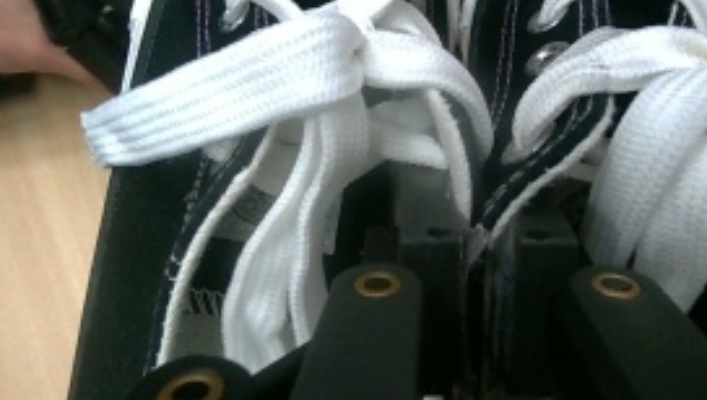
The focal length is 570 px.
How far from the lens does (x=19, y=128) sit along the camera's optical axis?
0.42 metres

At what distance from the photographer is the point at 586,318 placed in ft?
0.22

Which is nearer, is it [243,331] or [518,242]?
[518,242]

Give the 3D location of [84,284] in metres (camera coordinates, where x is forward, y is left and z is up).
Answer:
(0.373, 0.167, -0.052)

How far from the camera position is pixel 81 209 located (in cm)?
39.3

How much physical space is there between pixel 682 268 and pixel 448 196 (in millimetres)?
39

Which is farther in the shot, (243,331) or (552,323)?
(243,331)

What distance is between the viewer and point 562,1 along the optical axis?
12.8 cm

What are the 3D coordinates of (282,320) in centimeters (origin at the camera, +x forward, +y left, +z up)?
(10.4, 1.2, -2.2)

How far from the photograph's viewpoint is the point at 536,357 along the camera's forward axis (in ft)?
0.26

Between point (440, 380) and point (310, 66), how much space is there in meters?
0.05

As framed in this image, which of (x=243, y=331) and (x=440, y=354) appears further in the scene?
(x=243, y=331)

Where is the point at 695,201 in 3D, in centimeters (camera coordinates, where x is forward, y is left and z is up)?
(8.1, -5.2, 0.0)

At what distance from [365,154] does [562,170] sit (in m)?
0.03

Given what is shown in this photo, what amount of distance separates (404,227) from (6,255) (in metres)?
0.38

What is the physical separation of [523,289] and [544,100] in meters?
0.03

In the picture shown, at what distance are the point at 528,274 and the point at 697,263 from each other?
29mm

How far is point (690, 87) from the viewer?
8.1 cm

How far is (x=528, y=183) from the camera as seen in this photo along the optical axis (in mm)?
90

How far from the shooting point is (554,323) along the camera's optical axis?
7.4 cm

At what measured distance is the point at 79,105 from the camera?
1.390 feet
